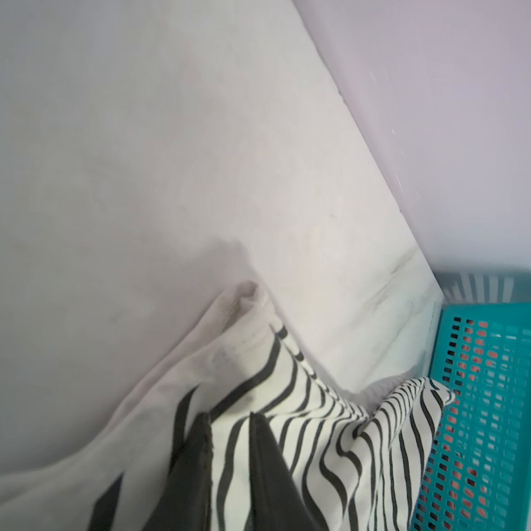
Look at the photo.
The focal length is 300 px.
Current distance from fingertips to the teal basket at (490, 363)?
0.404 meters.
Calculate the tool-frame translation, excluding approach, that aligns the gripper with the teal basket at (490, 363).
0.304 meters to the right, 0.173 meters down.
